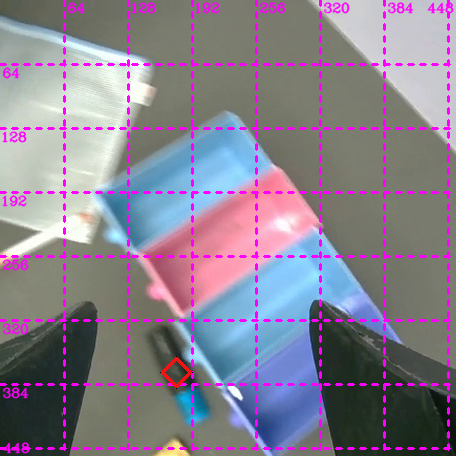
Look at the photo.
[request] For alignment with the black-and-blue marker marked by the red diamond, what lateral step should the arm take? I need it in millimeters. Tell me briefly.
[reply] Just about 34 millimeters to the left.
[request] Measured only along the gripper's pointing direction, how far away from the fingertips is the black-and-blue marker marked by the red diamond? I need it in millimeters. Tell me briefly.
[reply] About 104 millimeters.
